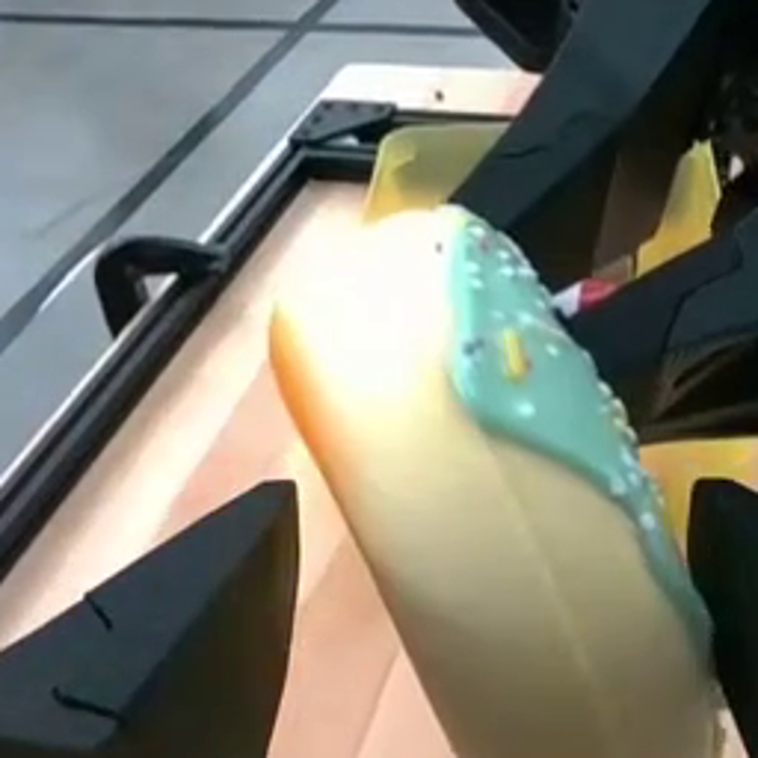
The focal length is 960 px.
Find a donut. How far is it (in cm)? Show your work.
Pixel: (457, 416)
Edges: (384, 595), (645, 469)
Size in pixels = sqrt((645 - 384)^2 + (595 - 469)^2) = 290 px
Actual size ≈ 2.5 cm
Distance = focal length * actual size / size in pixels = 960 * 2.5 / 290 = 8.3 cm
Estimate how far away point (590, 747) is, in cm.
8.1
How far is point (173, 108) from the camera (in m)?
2.749
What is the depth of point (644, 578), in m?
0.080
